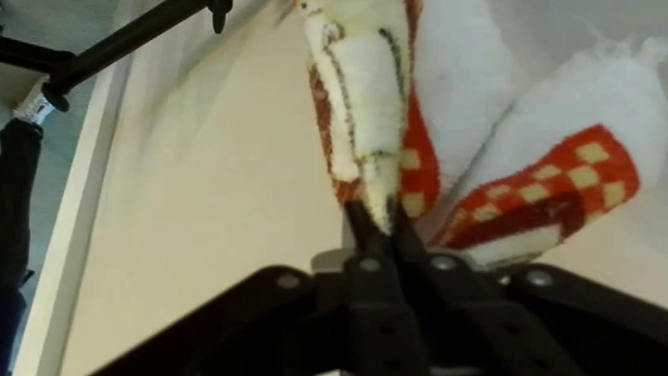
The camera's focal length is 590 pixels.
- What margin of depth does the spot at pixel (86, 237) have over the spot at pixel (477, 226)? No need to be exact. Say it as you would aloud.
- fifty centimetres
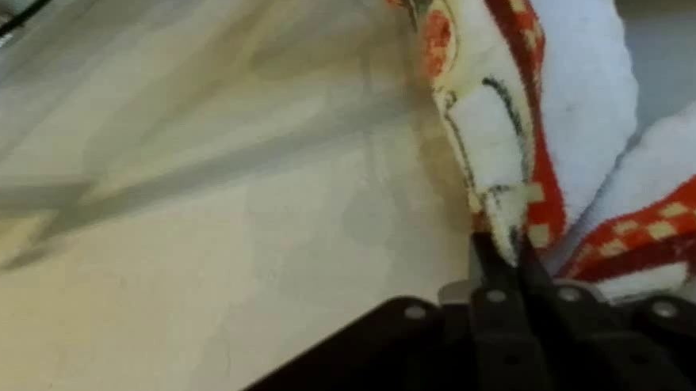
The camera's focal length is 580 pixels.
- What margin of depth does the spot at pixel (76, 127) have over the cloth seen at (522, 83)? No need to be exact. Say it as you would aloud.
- thirty-seven centimetres
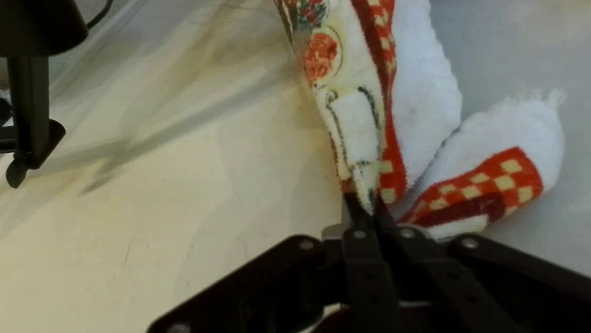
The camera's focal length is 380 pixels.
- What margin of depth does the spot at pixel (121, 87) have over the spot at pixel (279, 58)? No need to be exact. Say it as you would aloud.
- eighteen centimetres
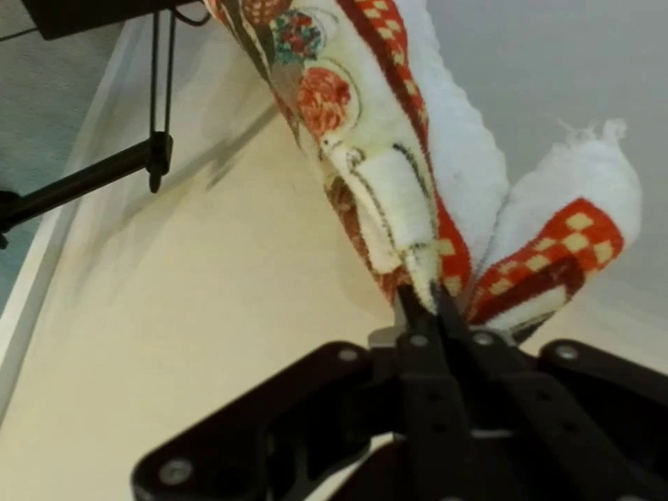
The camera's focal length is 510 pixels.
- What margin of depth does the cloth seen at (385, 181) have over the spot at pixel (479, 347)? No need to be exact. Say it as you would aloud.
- four centimetres
